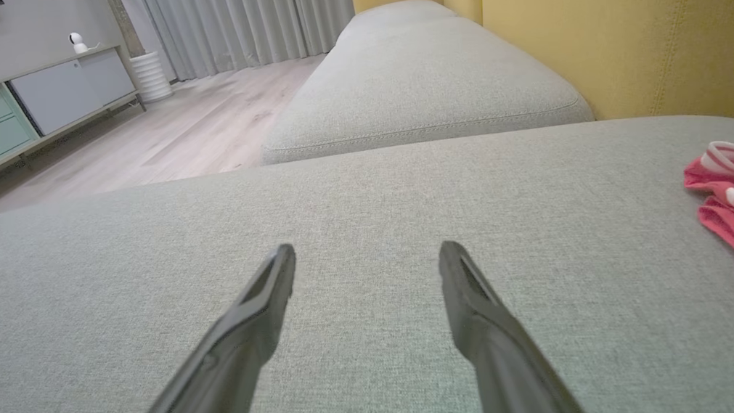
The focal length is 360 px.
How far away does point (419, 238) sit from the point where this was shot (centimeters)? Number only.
24.3

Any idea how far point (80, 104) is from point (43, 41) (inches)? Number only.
23.1

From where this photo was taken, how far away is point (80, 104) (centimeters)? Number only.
222.1

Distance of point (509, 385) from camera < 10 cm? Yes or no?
Yes

